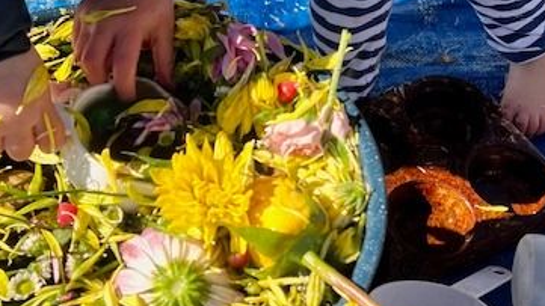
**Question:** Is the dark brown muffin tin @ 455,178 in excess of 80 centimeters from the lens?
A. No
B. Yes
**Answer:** B

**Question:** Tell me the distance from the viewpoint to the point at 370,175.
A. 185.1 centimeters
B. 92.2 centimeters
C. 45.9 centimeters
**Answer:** B

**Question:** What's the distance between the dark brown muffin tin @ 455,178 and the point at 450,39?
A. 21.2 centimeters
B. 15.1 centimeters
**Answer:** A

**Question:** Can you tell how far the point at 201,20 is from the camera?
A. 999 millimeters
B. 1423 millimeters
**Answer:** A

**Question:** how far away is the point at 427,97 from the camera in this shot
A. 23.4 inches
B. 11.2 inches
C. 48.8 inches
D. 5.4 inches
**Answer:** C

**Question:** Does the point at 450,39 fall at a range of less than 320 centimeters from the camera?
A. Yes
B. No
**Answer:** A

